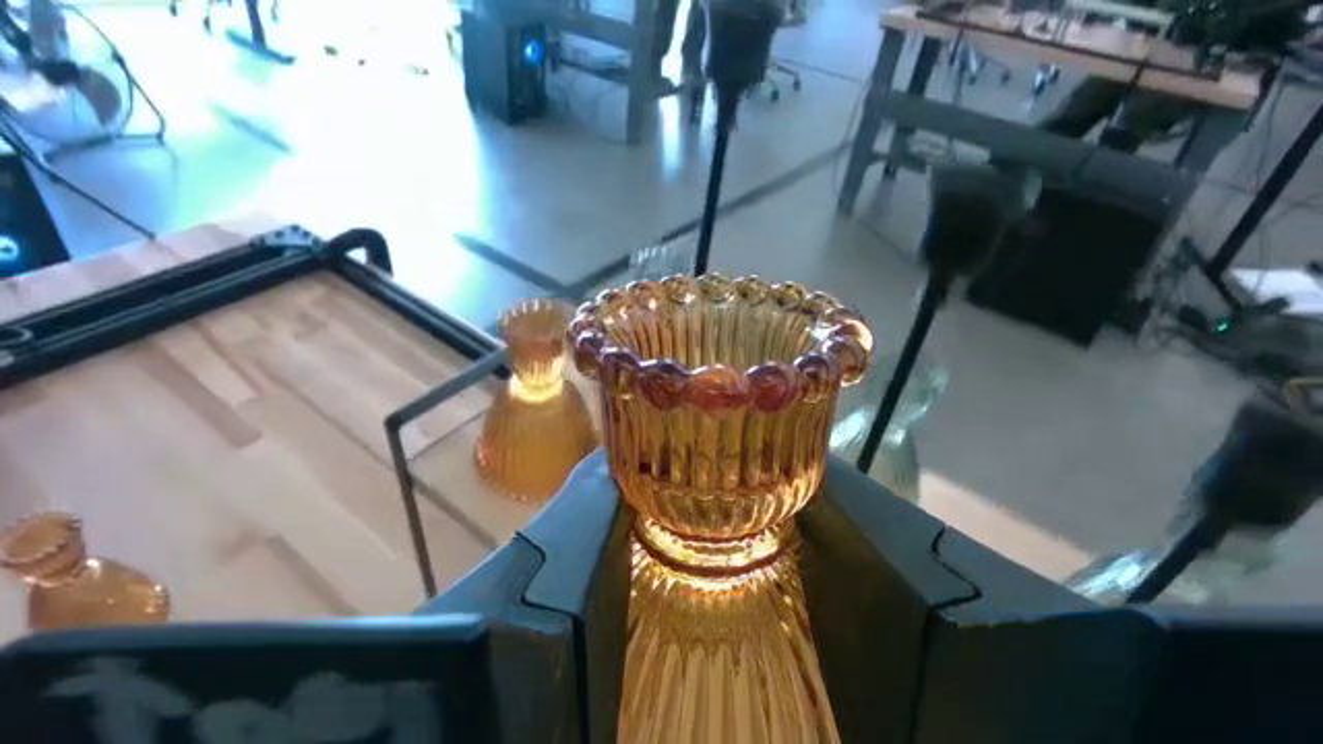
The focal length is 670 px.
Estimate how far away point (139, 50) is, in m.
3.803
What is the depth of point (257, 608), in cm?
43.6
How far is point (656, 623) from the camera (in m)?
0.094
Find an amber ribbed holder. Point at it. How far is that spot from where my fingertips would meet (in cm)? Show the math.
Where the fingertips would meet: pixel (722, 479), depth ≈ 10.9 cm
Amber ribbed holder: pixel (540, 437), depth ≈ 34.2 cm
Forward = object depth - fingertip depth = 34.2 - 10.9 = 23.3 cm
Right of the fingertips ≈ -7.0 cm
Down from the fingertips ≈ 1.8 cm
Distance = sqrt(forward^2 + right^2 + down^2) = sqrt(23.3^2 + (-7.0)^2 + 1.8^2) = 24.4 cm
